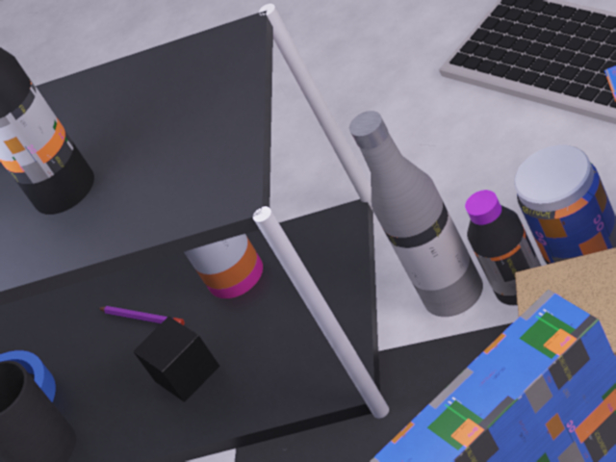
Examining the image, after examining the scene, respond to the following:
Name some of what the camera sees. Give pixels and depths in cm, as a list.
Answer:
- bottle (499, 243): 158.0 cm
- jar (565, 204): 156.7 cm

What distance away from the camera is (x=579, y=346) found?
1.206 m

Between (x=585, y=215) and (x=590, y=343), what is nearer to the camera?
(x=590, y=343)

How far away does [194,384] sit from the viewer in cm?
169.7

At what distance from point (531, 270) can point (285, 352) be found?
25.6 centimetres

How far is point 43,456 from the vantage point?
168.6 centimetres

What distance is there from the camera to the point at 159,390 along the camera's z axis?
1722mm

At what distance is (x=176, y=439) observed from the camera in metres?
1.669

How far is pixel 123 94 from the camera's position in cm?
162.1

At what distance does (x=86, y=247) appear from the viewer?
4.902 feet

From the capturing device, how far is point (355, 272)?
67.88 inches

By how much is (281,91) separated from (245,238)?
0.284m

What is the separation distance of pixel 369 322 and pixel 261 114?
0.258 meters

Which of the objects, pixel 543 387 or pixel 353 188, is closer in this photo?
pixel 543 387

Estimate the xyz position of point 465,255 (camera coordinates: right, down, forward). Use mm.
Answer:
(144, 23, 1632)

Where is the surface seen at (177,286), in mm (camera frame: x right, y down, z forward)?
(-133, 56, 1812)

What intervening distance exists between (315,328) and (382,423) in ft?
0.447

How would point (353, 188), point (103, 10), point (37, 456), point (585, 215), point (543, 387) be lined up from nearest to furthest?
1. point (543, 387)
2. point (585, 215)
3. point (37, 456)
4. point (353, 188)
5. point (103, 10)
